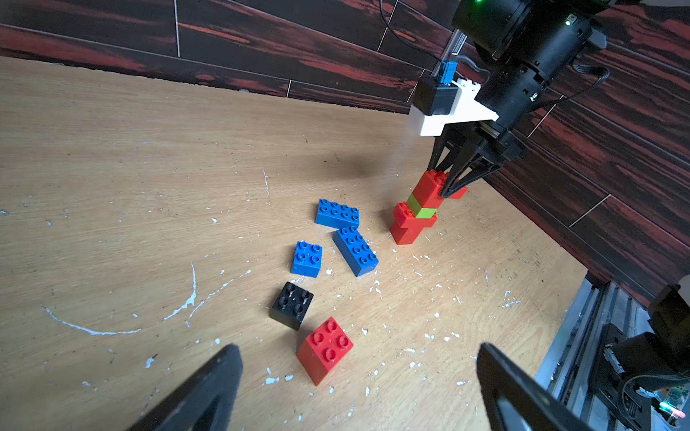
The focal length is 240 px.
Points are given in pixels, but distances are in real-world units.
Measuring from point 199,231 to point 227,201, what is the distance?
57mm

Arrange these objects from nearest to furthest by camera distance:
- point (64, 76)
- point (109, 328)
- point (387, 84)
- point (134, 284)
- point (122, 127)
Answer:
1. point (109, 328)
2. point (134, 284)
3. point (122, 127)
4. point (64, 76)
5. point (387, 84)

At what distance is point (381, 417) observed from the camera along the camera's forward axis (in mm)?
220

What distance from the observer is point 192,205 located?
0.955 feet

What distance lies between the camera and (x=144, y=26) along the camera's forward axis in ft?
1.306

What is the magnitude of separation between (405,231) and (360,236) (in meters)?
0.075

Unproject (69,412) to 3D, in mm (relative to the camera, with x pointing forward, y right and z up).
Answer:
(156, -183, -117)

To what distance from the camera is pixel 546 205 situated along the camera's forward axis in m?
0.663

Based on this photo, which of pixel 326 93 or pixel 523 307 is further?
pixel 326 93

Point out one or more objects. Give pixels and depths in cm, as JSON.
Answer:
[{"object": "top red brick", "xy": [429, 184], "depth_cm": 32.4}, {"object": "narrow tower", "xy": [413, 221], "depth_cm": 35.4}, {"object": "blue oblong bricks", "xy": [337, 214], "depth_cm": 35.2}, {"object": "worktop", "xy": [150, 187], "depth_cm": 28.7}]

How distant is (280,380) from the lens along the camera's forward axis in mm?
210

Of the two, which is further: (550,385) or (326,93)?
(326,93)

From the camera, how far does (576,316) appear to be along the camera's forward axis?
454 mm

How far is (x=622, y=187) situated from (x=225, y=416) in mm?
818

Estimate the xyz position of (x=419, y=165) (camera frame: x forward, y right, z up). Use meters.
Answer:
(0.631, 0.175, 0.128)

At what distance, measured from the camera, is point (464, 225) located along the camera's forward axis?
513 mm

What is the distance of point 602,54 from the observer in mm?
540

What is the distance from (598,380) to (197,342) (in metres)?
0.514
